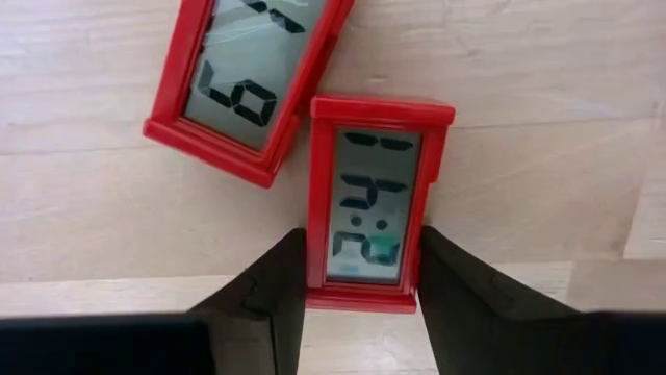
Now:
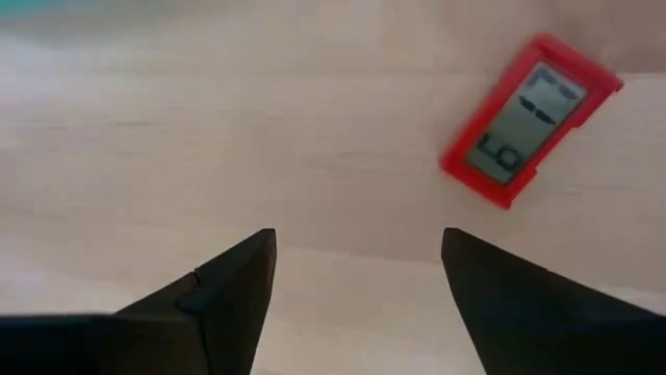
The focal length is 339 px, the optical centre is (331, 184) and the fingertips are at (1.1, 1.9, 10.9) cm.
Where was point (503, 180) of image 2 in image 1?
[255, 144]
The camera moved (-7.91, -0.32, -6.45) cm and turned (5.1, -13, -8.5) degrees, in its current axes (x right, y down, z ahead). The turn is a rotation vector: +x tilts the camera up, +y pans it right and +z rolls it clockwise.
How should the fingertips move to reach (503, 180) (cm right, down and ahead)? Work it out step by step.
Same point in image 1: (255, 144)
Lens distortion: small
With the camera's turn undone = (255, 144) rotated by (-5.1, 13, 8.5) degrees = (337, 170)
Disparity in x = 337 − 503 = -166 px
Pixels from centre = 337 − 331 = 6 px
Depth = (focal length × move right − pixels from centre × move ahead) / disparity = (339 × (-7.91) − 6 × (-6.45)) / (-166) = (-2681.49 − (-38.7)) / (-166) = -2642.79 / (-166) = 15.9 cm
Right of the camera = (x − centre x) × depth / focal length = (503 − 331) × 15.9 / 339 = 8.1 cm
Down from the camera = (y − centre y) × depth / focal length = (180 − 184) × 15.9 / 339 = -0.2 cm
Offset = (right, down, depth) − fingertips = (8.1, -0.2, 15.9) − (1.1, 1.9, 10.9) = (7.0, -2.1, 5.0) cm
Between the fingers? no
